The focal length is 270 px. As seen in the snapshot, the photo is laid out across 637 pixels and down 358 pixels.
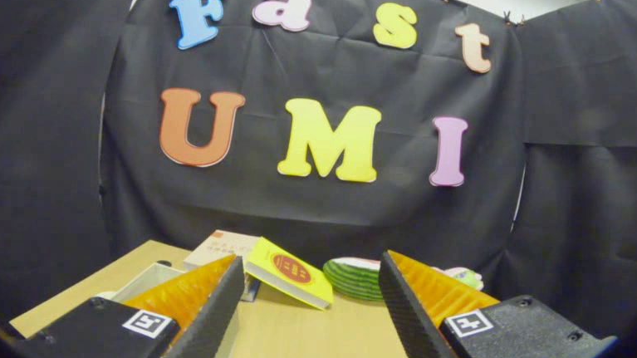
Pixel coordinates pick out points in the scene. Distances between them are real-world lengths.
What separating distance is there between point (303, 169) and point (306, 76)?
372 mm

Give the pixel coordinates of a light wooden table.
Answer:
(303, 355)

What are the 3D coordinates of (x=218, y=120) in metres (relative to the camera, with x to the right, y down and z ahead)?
(-0.354, -0.230, 0.882)

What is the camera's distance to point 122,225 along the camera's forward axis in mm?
896

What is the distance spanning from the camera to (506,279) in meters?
0.840

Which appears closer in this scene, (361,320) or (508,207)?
(361,320)

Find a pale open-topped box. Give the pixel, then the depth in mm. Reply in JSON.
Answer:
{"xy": [147, 279], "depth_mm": 416}

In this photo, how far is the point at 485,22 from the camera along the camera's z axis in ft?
2.770

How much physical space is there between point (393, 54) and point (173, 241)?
1174mm

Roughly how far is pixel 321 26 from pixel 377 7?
10.26 inches

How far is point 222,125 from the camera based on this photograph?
2.900ft

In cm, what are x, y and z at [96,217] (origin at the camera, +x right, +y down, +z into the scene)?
(-93.1, 22.5, 82.8)

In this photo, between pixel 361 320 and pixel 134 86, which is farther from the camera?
pixel 134 86

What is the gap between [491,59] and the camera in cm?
85.9

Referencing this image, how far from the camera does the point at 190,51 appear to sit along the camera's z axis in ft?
2.753

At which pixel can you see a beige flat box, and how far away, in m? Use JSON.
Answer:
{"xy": [220, 248], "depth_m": 0.735}

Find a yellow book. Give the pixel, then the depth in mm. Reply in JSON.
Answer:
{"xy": [288, 273], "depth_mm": 671}

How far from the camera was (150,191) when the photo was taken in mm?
882

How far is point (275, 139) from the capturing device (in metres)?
0.900

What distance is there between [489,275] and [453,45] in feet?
3.744

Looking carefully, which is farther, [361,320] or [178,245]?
[178,245]
